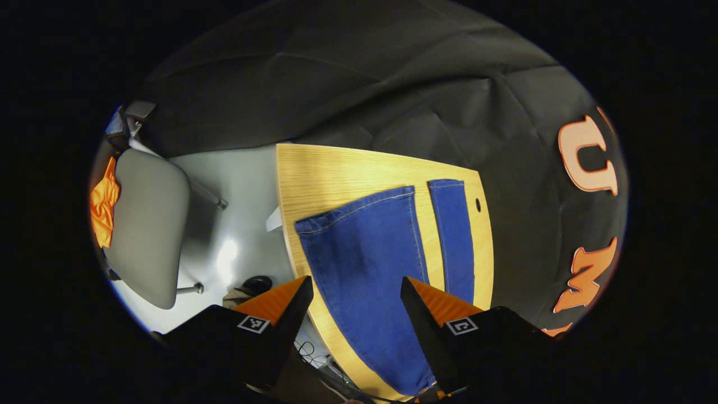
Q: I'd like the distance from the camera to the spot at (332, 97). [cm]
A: Looks like 58 cm.
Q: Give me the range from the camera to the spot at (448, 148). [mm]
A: It's 749 mm away.
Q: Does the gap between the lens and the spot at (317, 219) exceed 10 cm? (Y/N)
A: Y
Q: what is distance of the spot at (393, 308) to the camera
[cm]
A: 23 cm or so.
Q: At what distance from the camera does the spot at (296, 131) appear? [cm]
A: The camera is 85 cm from the spot at (296, 131).
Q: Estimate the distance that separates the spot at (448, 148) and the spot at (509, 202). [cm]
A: It's about 40 cm.
